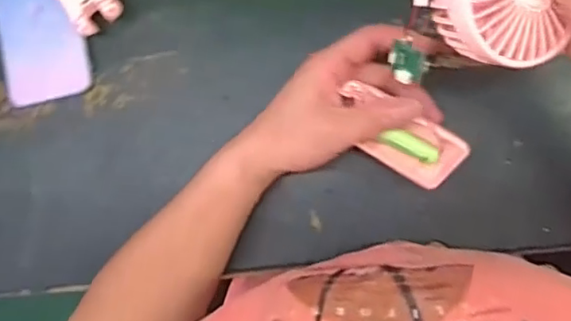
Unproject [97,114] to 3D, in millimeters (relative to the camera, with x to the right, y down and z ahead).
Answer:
(-164, -40, 486)

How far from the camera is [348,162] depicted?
0.484m

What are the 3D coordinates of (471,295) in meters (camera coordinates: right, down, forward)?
(0.098, 0.071, 0.326)

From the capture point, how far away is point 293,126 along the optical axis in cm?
40.6

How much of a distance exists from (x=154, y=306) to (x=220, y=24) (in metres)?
0.238

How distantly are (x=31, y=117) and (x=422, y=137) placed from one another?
32.9 cm

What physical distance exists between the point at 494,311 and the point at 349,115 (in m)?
0.153

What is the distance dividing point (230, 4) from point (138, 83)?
105mm

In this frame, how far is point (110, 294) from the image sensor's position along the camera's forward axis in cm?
42.5

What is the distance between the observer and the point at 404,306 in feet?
1.079

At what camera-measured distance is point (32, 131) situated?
1.605 feet

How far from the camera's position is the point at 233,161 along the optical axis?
41.4 cm

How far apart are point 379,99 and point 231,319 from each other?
0.174 metres

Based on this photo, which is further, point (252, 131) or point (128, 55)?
point (128, 55)

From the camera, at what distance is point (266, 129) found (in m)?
0.409

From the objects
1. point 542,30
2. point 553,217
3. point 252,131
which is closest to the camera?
point 542,30

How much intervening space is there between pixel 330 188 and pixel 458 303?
0.176 meters

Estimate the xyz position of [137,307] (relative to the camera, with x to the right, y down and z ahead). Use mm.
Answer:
(-108, 107, 418)

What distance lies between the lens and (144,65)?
19.08 inches

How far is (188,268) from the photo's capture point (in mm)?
426

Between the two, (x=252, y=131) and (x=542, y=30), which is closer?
(x=542, y=30)

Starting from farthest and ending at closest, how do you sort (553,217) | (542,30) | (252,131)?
(553,217) > (252,131) > (542,30)
